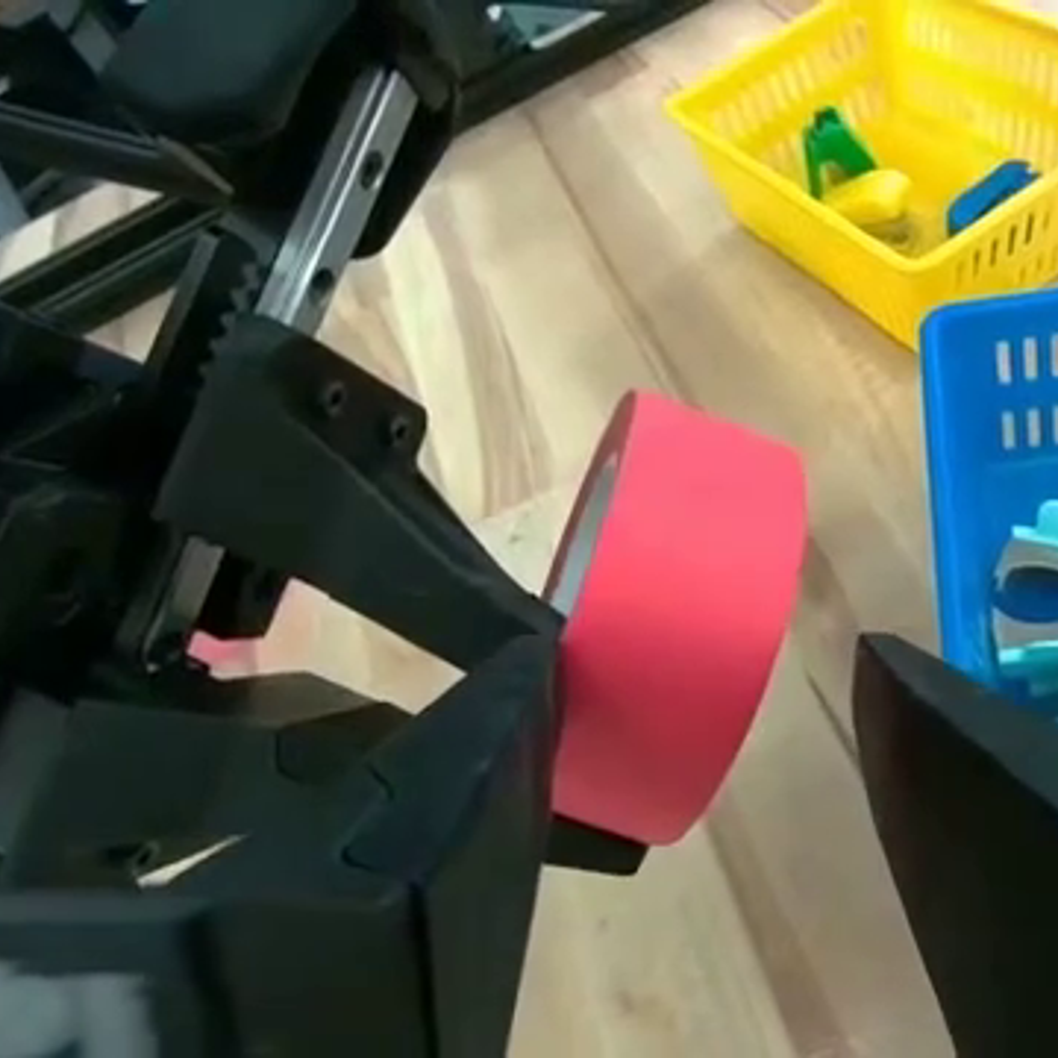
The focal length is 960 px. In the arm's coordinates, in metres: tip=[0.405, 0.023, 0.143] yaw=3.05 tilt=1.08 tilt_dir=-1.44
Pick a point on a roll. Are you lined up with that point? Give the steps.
Roll: pixel (683, 621)
Where the gripper would land if lowered vertically: (724, 687)
Gap right in the picture ≈ -0.002 m
Gap up in the picture ≈ 0.006 m
Picture right, in the arm's axes = (cos(yaw), sin(yaw)) = (cos(3.05), sin(3.05)) = (-0.996, 0.091)
Picture up, in the arm's axes = (-sin(yaw), cos(yaw)) = (-0.091, -0.996)
Move = gap right × picture right + gap up × picture up = -0.002 × (-0.996, 0.091) + 0.006 × (-0.091, -0.996) = (0.001, -0.006) m
Goal = tip + move = (0.405, 0.023) + (0.001, -0.006) = (0.406, 0.017) m
Distance to move = √(0.001² + (-0.006)²) = 0.006 m
Lined up (within 0.02 m)? 0.006 < 0.02, so yes
